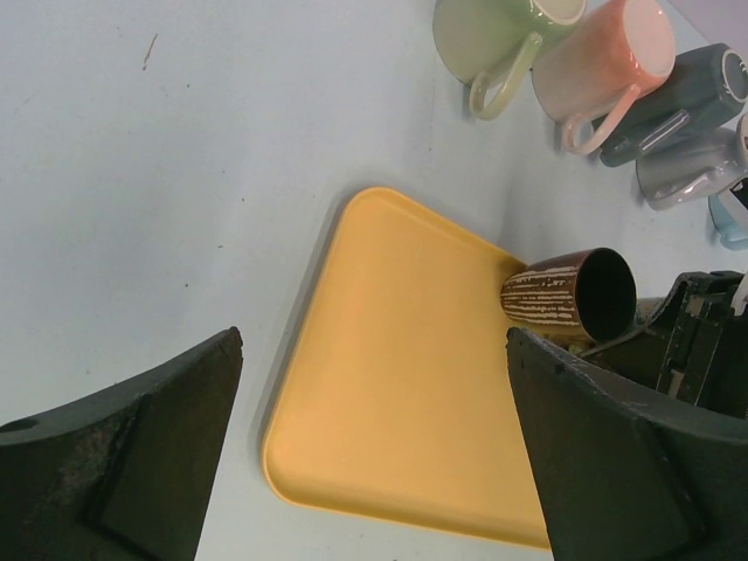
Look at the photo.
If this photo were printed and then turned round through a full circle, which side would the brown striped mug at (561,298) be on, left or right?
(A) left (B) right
B
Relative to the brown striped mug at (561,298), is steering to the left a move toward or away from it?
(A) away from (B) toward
A
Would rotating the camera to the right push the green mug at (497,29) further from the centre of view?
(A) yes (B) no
B
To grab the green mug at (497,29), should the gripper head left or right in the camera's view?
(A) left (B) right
B
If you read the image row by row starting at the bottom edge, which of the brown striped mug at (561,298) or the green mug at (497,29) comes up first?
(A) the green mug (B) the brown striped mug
B
